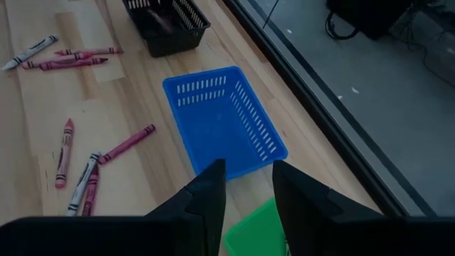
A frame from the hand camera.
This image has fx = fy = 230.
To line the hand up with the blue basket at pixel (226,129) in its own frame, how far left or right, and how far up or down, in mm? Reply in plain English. To line the gripper up with the blue basket at pixel (226,129) in its own frame, it should move 16 millimeters left and 65 millimeters down.
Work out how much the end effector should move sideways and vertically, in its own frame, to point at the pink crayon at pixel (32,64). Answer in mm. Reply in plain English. The in-plane displacement from the gripper axis to the pink crayon at pixel (32,64) amounts to 298 millimeters left and 27 millimeters up.
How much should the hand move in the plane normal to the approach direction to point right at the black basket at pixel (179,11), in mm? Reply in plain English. The gripper should go 107 millimeters left and 112 millimeters up.
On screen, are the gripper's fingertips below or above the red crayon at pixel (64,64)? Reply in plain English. In the photo, the gripper's fingertips are below the red crayon at pixel (64,64).
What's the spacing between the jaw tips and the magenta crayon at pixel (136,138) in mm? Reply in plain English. Looks like 240 millimeters.
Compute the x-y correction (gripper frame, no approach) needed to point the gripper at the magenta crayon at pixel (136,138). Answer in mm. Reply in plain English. It's 134 millimeters left and 63 millimeters down.
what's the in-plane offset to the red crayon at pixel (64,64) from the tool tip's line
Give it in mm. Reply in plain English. I'd say 259 millimeters left and 26 millimeters up.
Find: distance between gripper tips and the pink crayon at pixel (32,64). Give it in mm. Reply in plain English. Estimated at 390 millimeters.
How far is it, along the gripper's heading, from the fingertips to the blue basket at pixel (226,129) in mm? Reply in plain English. Close to 228 millimeters.
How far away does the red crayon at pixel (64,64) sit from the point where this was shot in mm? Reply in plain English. Approximately 344 millimeters.
